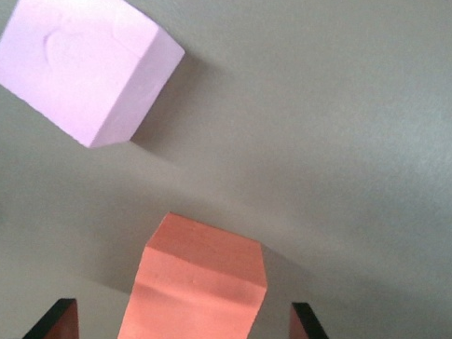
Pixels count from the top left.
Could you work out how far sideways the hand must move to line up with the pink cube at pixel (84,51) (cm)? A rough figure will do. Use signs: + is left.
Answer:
4
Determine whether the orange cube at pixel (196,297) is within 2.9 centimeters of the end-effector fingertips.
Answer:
yep
